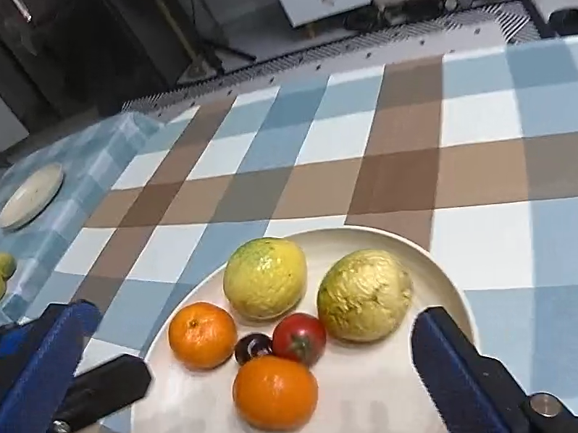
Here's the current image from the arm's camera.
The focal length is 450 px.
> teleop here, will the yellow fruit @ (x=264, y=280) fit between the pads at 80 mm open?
Yes.
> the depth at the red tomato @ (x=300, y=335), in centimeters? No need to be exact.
About 22 cm.
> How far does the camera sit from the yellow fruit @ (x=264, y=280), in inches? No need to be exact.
About 10 in.
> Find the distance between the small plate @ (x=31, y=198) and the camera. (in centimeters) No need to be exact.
About 91 cm.
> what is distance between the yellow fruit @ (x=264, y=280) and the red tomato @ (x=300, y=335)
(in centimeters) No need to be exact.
About 4 cm.
